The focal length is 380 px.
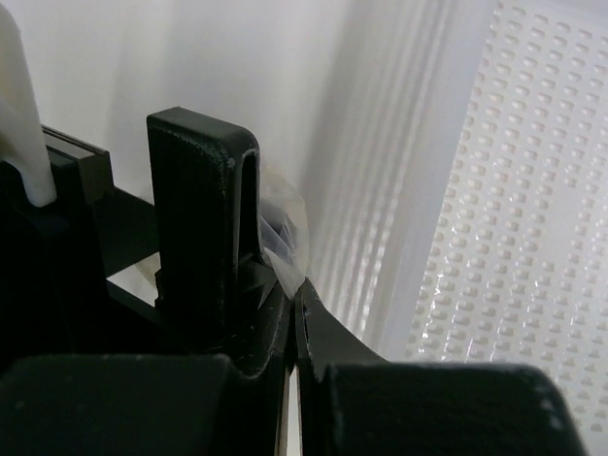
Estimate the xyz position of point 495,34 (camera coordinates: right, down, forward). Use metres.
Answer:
(0.125, -0.126, 0.247)

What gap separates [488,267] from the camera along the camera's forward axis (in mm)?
248

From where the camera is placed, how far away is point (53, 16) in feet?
0.731

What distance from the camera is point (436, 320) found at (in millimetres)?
246

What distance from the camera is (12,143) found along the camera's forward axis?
71 mm

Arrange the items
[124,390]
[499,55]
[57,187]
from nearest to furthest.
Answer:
[124,390] < [57,187] < [499,55]

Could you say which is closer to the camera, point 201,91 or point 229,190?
point 229,190

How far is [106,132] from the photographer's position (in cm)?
22.6

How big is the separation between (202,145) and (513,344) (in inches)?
9.65

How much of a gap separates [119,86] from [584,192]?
30.6 cm

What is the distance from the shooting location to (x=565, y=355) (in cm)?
25.4

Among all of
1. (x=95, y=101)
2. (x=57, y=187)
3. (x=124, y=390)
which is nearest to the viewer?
(x=124, y=390)

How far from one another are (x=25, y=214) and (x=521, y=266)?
0.267m

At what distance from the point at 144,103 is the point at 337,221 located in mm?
137

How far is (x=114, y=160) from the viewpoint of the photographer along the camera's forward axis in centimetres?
22.7

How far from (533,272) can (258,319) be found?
0.225 meters

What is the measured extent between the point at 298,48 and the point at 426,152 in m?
0.104

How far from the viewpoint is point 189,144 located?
0.338 feet

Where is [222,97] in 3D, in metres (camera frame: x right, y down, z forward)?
(-0.049, -0.080, 0.232)

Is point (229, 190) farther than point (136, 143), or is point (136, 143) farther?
point (136, 143)

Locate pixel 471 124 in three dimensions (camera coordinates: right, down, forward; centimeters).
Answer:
(10.9, -6.7, 24.6)

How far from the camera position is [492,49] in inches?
9.71

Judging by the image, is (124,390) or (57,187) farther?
(57,187)
